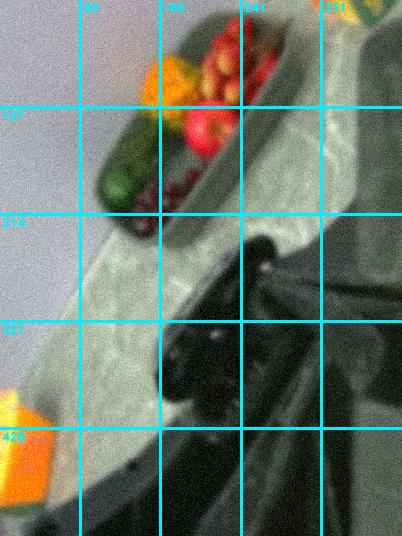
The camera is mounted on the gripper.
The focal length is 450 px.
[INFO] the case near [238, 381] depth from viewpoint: 14.7 centimeters
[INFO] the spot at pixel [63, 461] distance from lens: 65.3 centimeters
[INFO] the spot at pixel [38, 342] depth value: 81.8 centimeters
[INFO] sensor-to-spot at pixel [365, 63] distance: 3.3 centimeters
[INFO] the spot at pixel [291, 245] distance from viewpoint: 50.7 centimeters
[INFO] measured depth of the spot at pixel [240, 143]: 55.9 centimeters
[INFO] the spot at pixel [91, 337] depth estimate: 71.0 centimeters
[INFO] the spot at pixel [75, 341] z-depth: 73.5 centimeters
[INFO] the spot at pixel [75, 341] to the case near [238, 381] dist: 63.2 centimeters
